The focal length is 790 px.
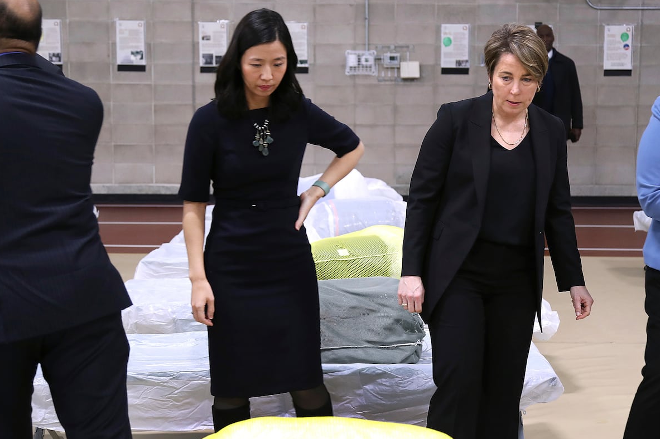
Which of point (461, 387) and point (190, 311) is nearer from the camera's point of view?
point (461, 387)

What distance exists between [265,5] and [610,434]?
6.79 metres

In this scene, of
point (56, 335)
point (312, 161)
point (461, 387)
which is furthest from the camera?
point (312, 161)

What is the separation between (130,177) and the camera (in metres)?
9.14

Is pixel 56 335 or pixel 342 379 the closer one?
pixel 56 335

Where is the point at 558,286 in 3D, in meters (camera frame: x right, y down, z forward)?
(0.69, 0.20, 2.36)

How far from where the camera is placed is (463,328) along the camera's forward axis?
7.01ft

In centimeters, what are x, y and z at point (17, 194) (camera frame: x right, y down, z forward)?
(-67, -5, 169)

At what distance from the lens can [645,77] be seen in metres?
8.89

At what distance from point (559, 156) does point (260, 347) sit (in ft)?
3.38

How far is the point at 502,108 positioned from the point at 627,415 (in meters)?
1.86

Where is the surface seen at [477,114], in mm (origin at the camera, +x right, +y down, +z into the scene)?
(411, -292, 2188)

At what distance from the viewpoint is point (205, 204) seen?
239 cm

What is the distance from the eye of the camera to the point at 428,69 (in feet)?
29.3

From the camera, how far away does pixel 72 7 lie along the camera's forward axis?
29.1 ft

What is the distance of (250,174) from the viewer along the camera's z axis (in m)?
2.29

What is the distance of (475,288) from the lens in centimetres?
216

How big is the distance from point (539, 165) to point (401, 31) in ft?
23.0

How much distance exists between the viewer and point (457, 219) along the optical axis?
216cm

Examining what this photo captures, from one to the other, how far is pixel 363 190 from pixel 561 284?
281cm

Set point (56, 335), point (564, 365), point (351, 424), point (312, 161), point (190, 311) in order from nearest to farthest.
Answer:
point (351, 424) → point (56, 335) → point (190, 311) → point (564, 365) → point (312, 161)

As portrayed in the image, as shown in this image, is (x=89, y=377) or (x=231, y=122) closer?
(x=89, y=377)

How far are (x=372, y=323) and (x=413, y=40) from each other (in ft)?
21.5
